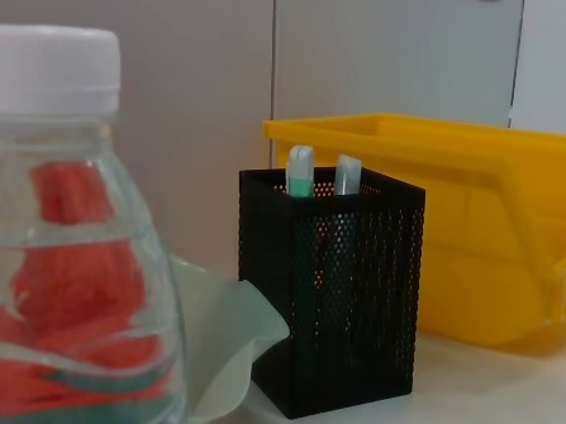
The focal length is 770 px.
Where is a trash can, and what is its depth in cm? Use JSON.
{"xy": [510, 247], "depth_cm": 43.6}
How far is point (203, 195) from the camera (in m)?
0.53
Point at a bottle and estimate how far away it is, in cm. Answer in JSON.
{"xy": [67, 310], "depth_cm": 16.1}
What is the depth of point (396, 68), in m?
0.69
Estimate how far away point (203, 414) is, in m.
0.28
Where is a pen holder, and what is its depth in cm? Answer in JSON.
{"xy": [334, 310], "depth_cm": 36.6}
